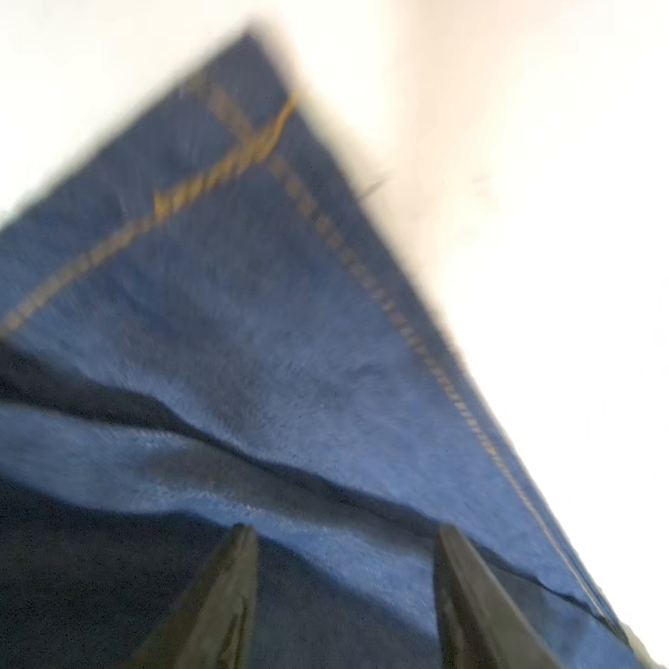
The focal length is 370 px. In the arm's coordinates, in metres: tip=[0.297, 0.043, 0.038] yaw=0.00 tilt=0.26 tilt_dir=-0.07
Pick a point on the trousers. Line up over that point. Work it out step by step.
Trousers: at (218, 347)
Where the gripper would land: (319, 462)
Error right in the image ≈ -0.025 m
Error up in the image ≈ 0.042 m
Image right, in the arm's axes = (cos(yaw), sin(yaw)) = (cos(0.00), sin(0.00)) = (1.000, 0.000)
Image up, in the arm's axes = (-sin(yaw), cos(yaw)) = (0.000, 1.000)
Move = error right × image right + error up × image up = -0.025 × (1.000, 0.000) + 0.042 × (0.000, 1.000) = (-0.025, 0.042) m
Goal = tip + move = (0.297, 0.043) + (-0.025, 0.042) = (0.272, 0.085) m
Distance to move = √((-0.025)² + 0.042²) = 0.049 m
Lined up before moving (within 0.02 m)? 0.049 ≥ 0.02, so no
